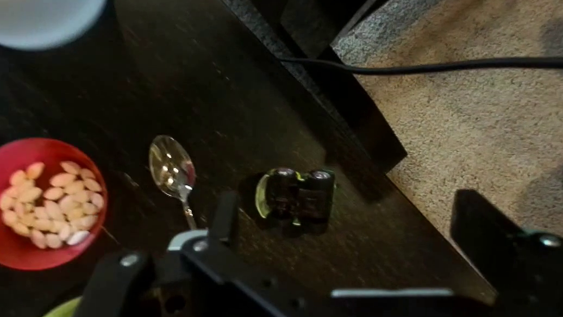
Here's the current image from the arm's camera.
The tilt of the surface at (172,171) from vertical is 80°.
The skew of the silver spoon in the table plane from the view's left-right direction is 64°.
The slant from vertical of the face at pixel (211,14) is 90°.
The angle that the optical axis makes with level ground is 78°.
